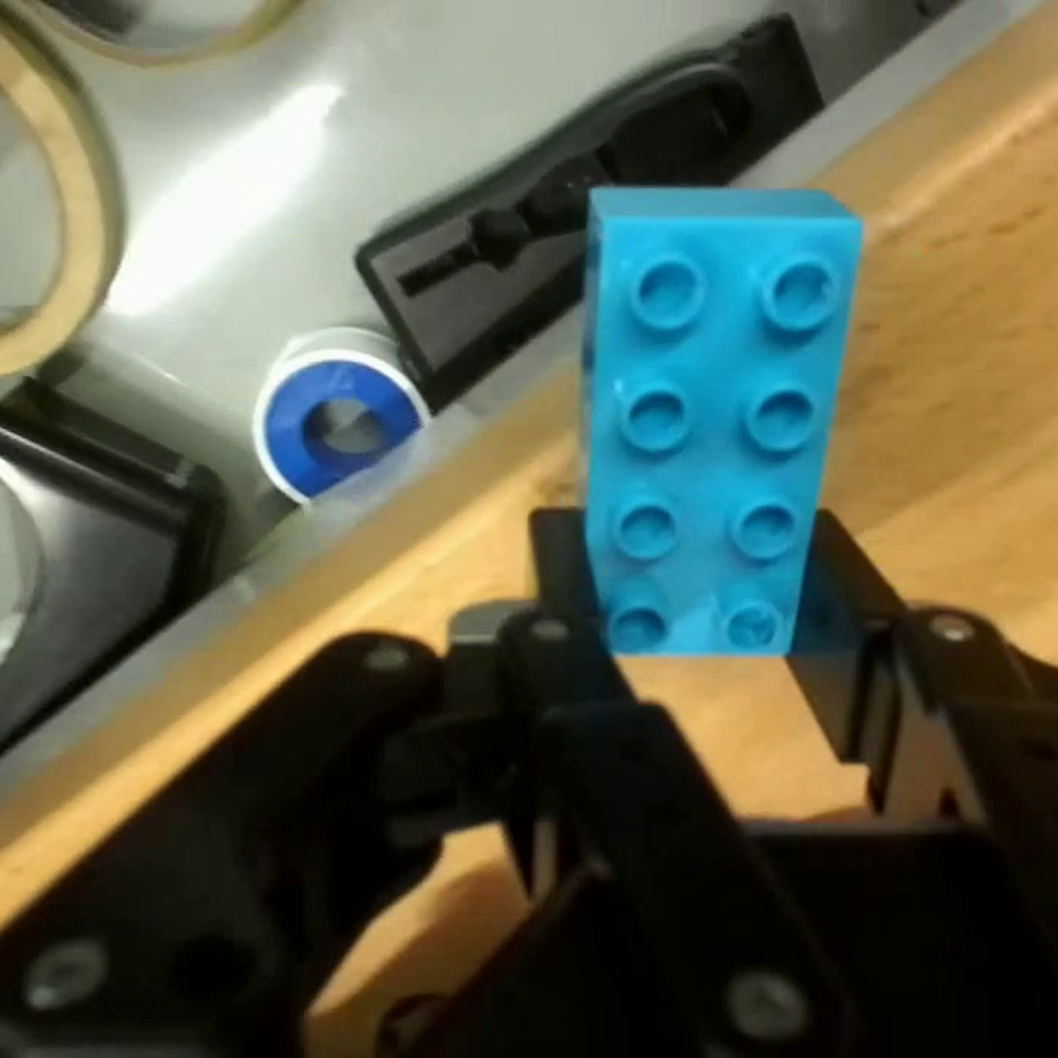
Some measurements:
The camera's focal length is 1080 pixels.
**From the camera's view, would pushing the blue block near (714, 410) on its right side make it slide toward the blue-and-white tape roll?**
Yes.

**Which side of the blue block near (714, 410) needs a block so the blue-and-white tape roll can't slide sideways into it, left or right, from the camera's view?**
Left.

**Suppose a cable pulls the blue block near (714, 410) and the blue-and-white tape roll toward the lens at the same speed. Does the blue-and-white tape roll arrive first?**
No.

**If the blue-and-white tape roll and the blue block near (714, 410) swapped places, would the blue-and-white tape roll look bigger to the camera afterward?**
Yes.

